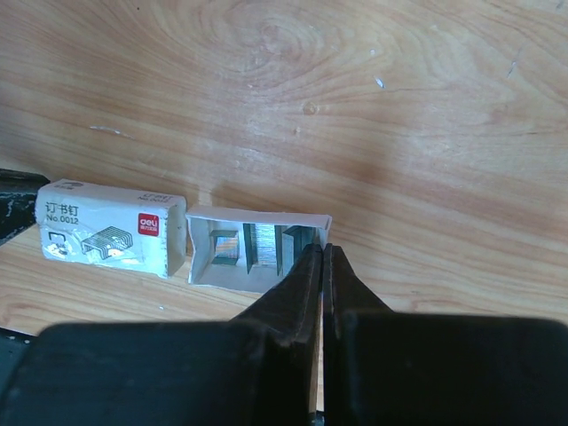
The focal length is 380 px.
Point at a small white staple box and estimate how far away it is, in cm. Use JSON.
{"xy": [113, 226], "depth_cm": 14.5}
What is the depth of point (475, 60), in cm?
13.3
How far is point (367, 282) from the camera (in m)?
0.166
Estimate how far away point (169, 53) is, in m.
0.142
